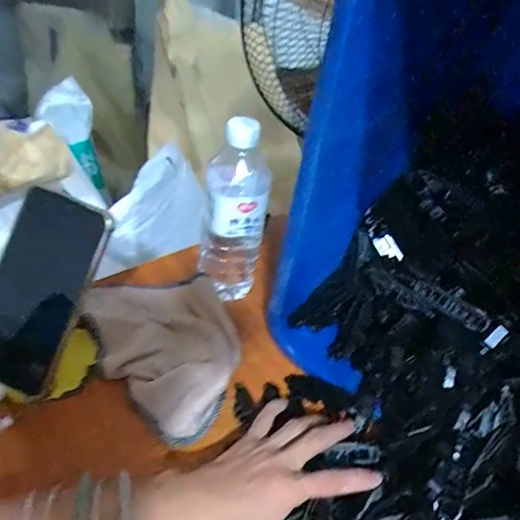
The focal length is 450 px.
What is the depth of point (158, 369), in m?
0.441
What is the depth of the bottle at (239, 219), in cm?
48.8
